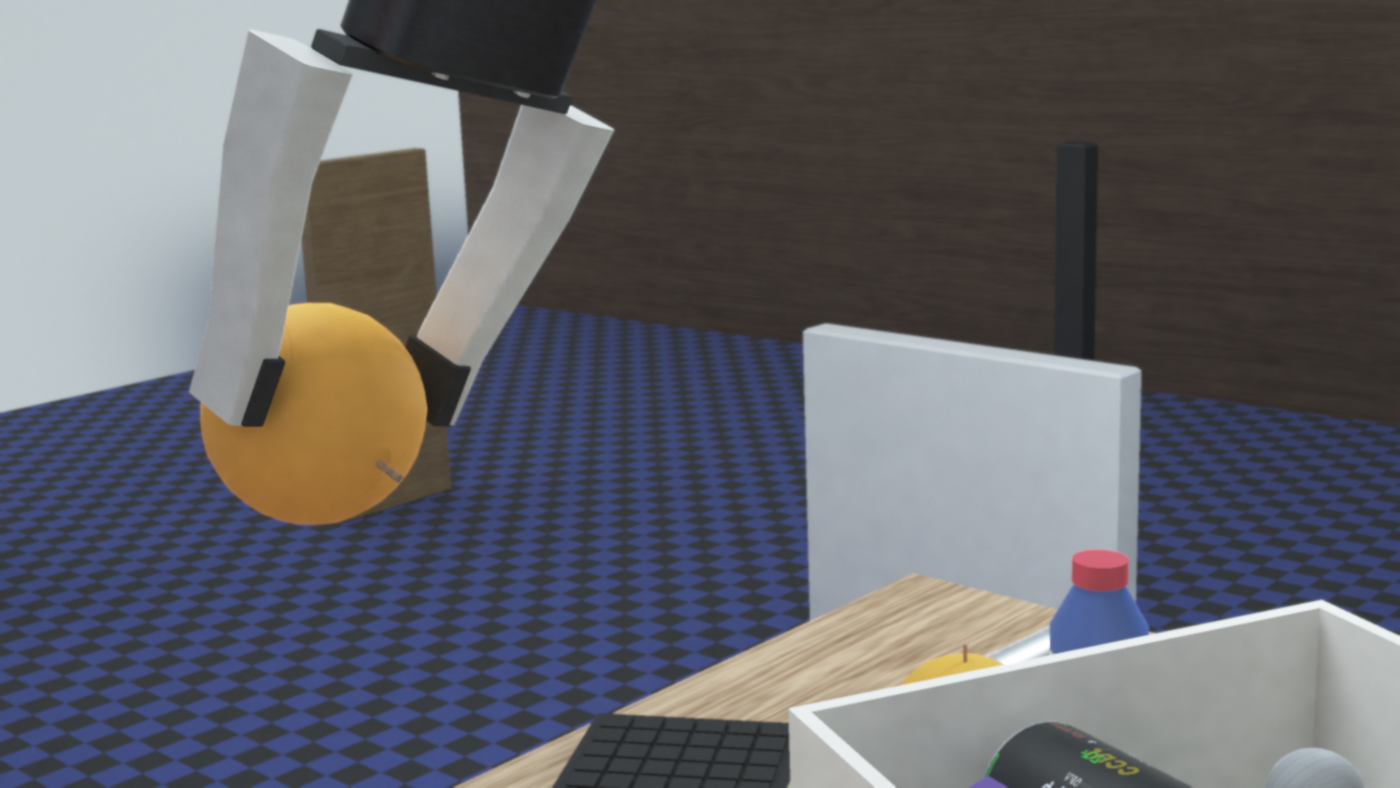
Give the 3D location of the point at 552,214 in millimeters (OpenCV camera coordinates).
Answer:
(-47, -57, 558)

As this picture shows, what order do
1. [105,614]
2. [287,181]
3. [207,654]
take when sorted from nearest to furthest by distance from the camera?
1. [287,181]
2. [207,654]
3. [105,614]

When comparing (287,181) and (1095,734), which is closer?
(287,181)

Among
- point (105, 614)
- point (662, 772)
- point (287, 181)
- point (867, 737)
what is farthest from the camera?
point (105, 614)

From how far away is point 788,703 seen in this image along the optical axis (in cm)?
109.2

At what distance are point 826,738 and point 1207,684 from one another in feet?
0.74

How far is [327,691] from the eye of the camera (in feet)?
9.58

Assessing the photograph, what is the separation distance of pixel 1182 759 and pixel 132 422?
4.25m

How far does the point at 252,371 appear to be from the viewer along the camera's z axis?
1.630ft

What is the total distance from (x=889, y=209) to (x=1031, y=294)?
1.668 ft

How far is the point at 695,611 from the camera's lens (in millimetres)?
3213

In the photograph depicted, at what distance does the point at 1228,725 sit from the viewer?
2.907ft

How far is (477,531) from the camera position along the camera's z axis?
3.71 meters

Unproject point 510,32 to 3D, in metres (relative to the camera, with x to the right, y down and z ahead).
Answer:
(-0.054, -0.103, 0.499)

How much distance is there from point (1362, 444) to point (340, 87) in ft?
13.07

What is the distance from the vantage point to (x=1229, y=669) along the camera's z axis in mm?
878

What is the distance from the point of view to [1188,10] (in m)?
4.36

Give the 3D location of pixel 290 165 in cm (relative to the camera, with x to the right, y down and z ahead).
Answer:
(-11.0, -6.1, 46.9)

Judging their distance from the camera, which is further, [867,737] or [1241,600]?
[1241,600]

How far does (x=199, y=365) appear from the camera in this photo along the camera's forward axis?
507 millimetres

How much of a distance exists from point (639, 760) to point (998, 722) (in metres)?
0.24

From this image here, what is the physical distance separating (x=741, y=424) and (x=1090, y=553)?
3.52 m
